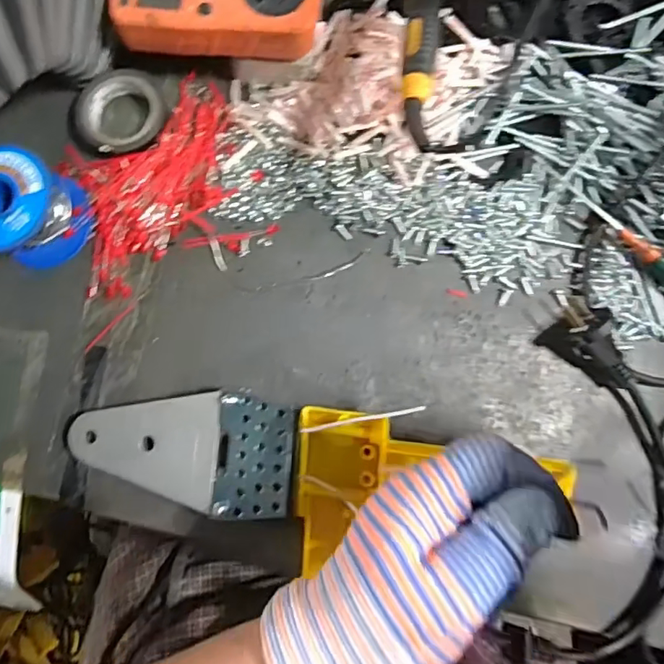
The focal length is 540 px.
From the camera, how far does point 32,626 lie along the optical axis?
886mm

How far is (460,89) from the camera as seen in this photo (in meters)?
0.367

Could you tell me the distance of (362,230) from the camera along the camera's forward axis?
14.26 inches

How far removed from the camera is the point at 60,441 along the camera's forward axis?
0.327m

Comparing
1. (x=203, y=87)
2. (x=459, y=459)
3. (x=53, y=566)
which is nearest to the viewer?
(x=459, y=459)

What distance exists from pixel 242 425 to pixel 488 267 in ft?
0.621

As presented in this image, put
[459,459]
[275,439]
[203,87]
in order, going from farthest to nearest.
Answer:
[203,87] → [275,439] → [459,459]

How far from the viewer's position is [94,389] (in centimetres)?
33.1

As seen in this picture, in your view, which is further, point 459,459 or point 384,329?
point 384,329

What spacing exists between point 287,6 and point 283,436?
0.256m

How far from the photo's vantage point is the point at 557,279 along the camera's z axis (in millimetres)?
376

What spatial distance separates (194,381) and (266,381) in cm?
4.6

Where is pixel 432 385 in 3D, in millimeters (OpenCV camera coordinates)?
(60, 31, 360)

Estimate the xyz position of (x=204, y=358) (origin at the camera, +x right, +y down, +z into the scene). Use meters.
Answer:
(-0.083, 0.017, 0.342)

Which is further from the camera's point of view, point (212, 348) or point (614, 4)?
point (614, 4)

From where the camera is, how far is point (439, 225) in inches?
14.34

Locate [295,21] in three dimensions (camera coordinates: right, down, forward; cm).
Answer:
(-2.2, -18.9, 30.4)

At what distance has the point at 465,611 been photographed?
214mm

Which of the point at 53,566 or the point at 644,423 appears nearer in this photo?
the point at 644,423

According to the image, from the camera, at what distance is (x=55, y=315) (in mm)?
331

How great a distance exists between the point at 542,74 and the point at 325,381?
0.260 meters

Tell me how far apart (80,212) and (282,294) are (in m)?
0.146

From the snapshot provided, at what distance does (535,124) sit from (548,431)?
20.3 cm
